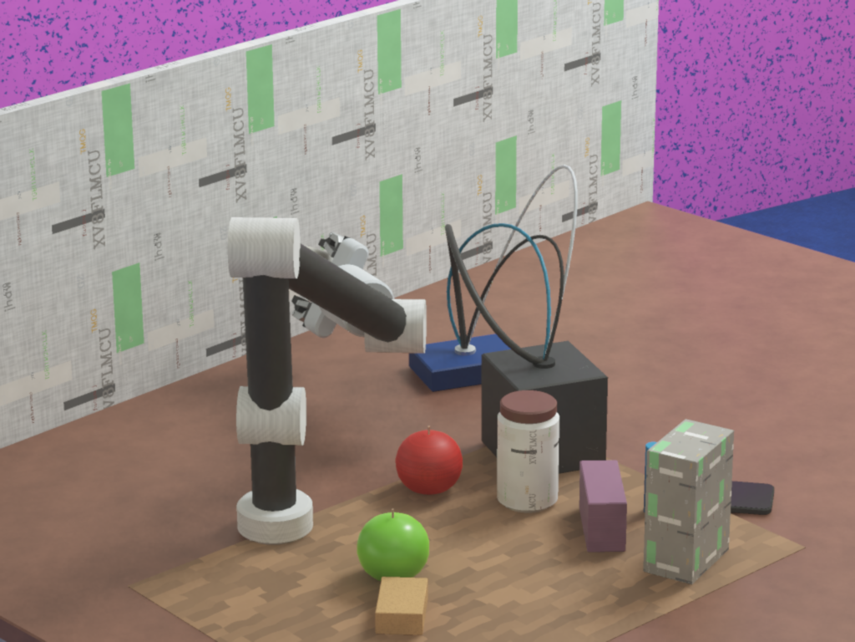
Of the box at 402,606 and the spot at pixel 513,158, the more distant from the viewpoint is the spot at pixel 513,158.
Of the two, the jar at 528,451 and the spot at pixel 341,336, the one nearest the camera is the jar at 528,451.
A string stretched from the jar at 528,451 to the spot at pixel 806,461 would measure 0.38m.
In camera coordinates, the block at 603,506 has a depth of 2.76m.
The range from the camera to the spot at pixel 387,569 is 2.69m.
